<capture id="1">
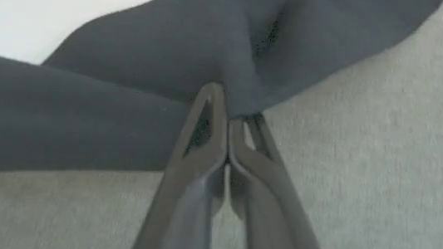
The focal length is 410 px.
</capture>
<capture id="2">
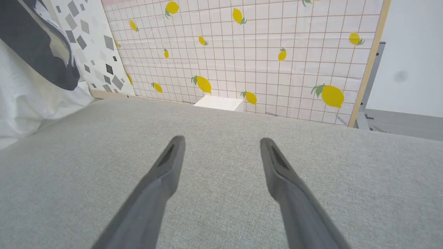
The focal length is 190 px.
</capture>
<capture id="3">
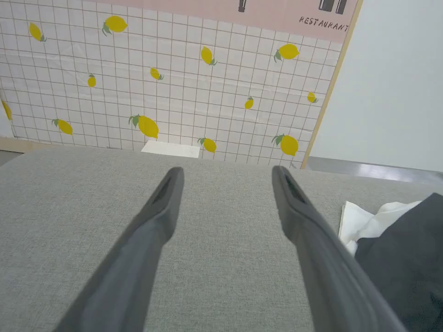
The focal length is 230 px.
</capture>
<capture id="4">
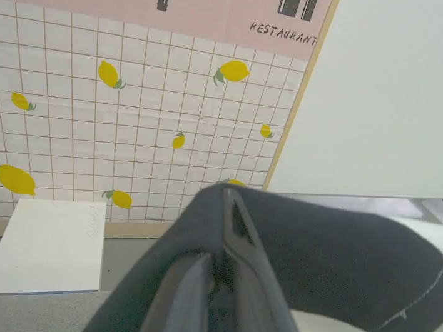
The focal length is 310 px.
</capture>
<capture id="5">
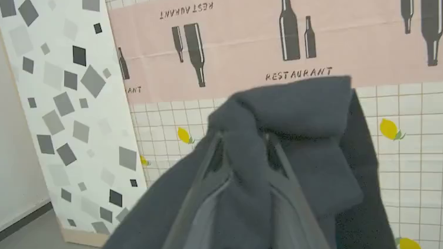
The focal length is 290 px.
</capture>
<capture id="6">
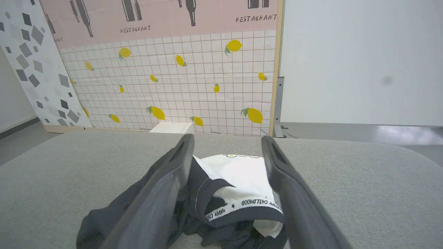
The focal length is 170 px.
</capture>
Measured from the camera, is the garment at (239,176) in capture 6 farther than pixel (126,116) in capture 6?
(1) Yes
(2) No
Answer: (2) No
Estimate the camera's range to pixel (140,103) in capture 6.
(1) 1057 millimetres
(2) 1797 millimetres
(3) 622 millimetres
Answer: (1) 1057 millimetres
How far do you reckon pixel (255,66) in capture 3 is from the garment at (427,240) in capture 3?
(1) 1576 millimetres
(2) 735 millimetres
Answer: (2) 735 millimetres
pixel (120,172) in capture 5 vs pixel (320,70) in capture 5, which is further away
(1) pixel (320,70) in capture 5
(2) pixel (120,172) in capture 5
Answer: (2) pixel (120,172) in capture 5
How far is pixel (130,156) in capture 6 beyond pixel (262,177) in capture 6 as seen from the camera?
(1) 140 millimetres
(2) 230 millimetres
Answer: (1) 140 millimetres
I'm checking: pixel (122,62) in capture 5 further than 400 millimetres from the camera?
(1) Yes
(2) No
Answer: (1) Yes
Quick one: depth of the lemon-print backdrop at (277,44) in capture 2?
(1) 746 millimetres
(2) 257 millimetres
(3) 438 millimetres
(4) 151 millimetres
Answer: (1) 746 millimetres
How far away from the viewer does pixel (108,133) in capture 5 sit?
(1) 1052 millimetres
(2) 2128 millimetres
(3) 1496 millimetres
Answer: (1) 1052 millimetres
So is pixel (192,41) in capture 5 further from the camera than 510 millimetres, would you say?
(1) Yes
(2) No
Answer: (1) Yes
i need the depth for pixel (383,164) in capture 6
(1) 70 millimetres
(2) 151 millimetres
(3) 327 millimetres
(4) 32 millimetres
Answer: (3) 327 millimetres
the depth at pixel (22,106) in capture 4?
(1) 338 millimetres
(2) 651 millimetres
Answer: (2) 651 millimetres
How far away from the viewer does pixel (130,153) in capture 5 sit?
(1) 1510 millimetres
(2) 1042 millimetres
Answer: (2) 1042 millimetres
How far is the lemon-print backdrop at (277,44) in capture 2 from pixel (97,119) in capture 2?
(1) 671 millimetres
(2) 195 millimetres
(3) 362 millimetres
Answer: (1) 671 millimetres
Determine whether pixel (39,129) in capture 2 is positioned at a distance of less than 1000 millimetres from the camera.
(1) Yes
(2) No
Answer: (1) Yes
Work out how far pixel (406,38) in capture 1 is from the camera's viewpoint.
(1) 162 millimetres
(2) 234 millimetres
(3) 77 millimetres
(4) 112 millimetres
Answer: (2) 234 millimetres
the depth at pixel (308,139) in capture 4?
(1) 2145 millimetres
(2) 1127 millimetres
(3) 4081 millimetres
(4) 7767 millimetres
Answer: (2) 1127 millimetres
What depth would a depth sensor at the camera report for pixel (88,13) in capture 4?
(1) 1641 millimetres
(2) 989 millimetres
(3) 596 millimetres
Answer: (3) 596 millimetres
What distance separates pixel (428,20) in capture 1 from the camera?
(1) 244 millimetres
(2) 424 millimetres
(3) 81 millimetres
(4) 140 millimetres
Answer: (1) 244 millimetres
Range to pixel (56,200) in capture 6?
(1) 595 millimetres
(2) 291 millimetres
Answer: (2) 291 millimetres
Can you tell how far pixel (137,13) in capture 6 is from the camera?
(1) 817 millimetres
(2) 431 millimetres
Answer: (1) 817 millimetres
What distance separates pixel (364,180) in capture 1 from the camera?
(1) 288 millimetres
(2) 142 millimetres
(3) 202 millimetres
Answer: (3) 202 millimetres
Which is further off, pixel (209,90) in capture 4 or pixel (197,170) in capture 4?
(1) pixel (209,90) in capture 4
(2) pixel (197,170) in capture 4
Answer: (2) pixel (197,170) in capture 4
